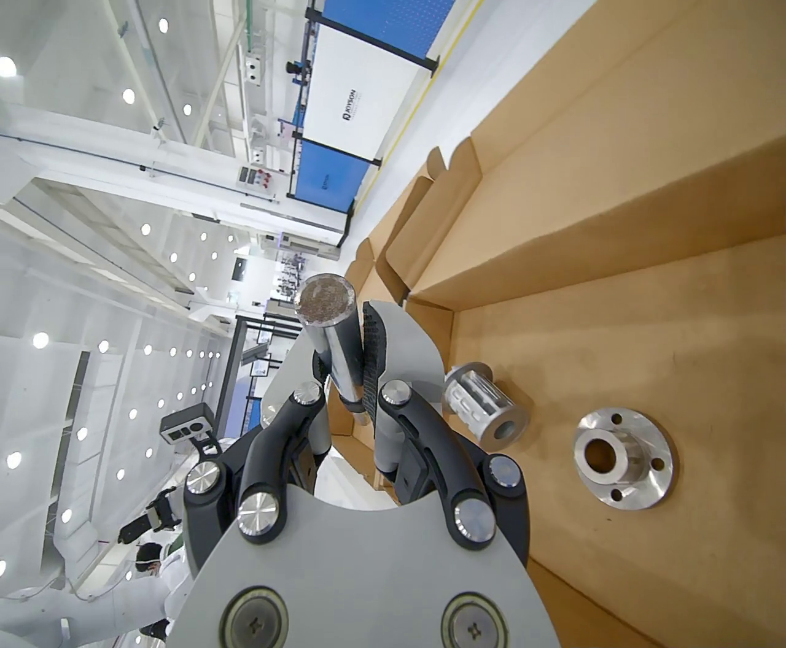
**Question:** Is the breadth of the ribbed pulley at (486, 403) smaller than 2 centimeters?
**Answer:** No.

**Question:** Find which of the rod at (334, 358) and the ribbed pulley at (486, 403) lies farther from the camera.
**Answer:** ribbed pulley

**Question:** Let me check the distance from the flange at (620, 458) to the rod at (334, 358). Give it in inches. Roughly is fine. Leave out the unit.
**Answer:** 6

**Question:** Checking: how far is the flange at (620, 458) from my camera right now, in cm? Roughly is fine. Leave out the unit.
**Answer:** 15

